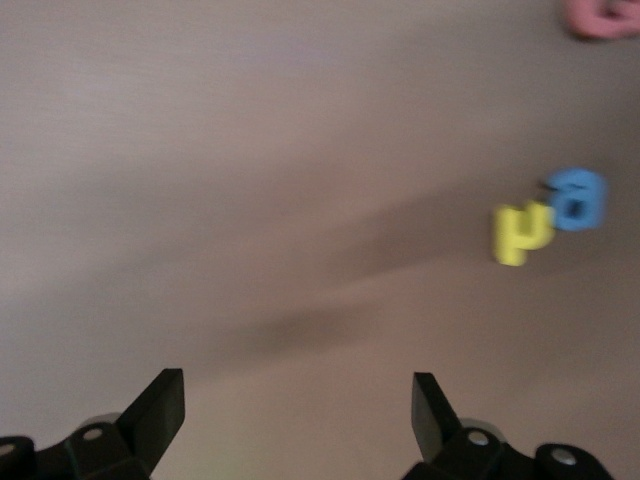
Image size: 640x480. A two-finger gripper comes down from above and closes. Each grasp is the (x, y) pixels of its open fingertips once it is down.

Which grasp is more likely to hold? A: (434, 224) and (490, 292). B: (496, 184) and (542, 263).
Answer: B

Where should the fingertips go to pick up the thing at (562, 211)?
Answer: [[477, 258], [610, 170]]

